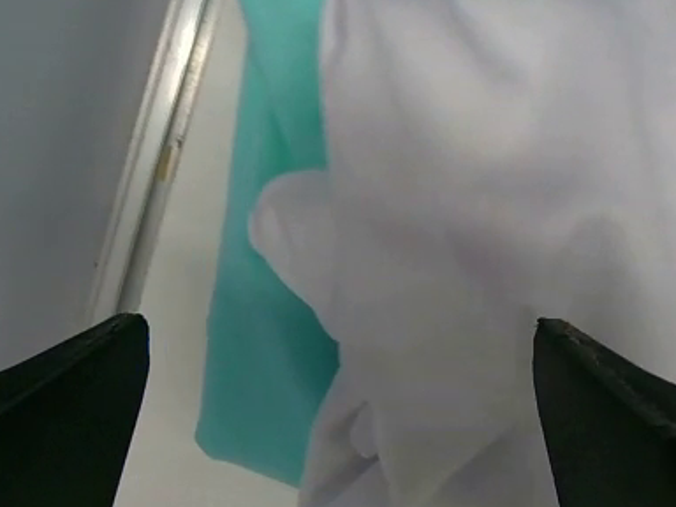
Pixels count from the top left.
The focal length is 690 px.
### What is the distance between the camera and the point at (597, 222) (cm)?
Approximately 17.6 cm.

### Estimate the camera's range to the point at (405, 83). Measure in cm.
Roughly 18.0 cm.

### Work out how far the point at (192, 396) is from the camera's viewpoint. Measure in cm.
29.6 cm or so.

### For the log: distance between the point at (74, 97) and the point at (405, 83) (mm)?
It's about 159 mm.

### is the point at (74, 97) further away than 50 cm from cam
nope

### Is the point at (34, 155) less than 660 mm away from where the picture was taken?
yep

